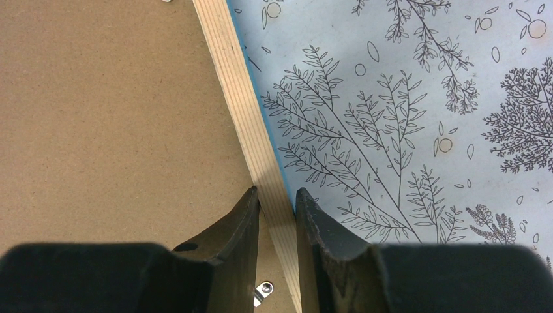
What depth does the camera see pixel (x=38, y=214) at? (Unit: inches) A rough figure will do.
I'd estimate 6 in.
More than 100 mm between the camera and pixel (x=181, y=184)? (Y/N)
Y
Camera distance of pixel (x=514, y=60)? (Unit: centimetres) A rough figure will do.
Looks like 15 cm.
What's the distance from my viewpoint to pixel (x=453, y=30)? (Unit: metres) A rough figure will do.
That's 0.14 m.
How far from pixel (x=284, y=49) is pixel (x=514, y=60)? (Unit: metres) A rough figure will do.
Roughly 0.12 m in a straight line.
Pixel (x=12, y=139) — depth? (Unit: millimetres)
Somewhere near 151 mm.
